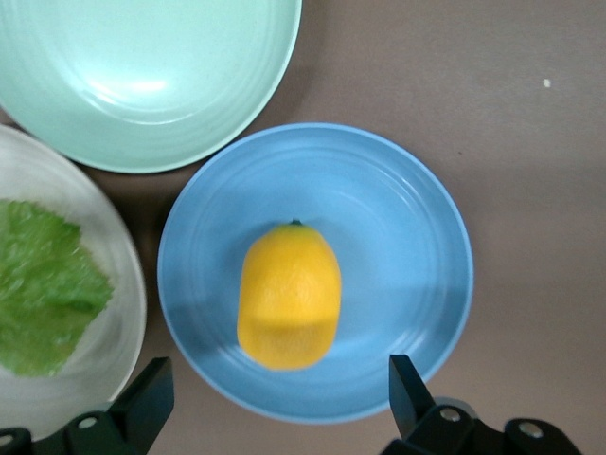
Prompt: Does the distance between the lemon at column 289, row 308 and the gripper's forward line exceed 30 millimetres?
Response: no

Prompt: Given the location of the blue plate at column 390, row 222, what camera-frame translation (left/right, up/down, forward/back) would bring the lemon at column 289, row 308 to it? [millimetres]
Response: 62 millimetres to the right; 46 millimetres up; 40 millimetres forward

